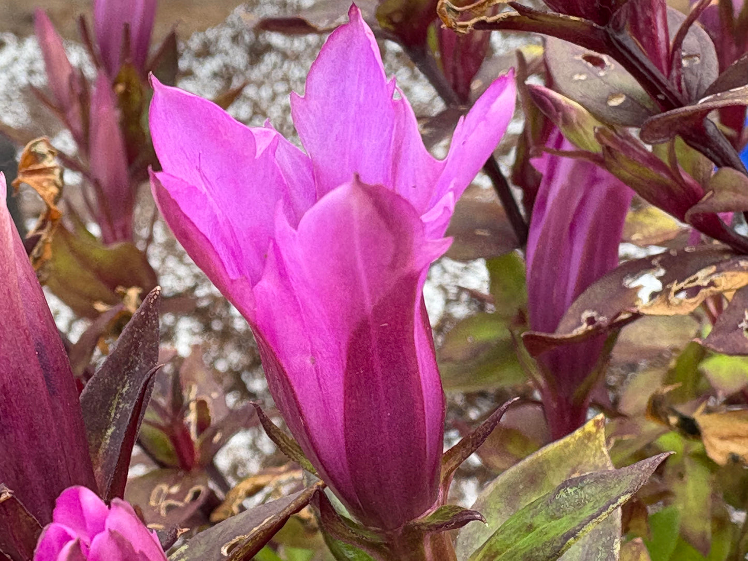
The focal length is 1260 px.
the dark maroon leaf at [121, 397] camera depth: 11.5 cm
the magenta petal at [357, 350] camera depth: 10.2 cm
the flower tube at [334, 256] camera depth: 9.5 cm
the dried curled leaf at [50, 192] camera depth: 15.5 cm
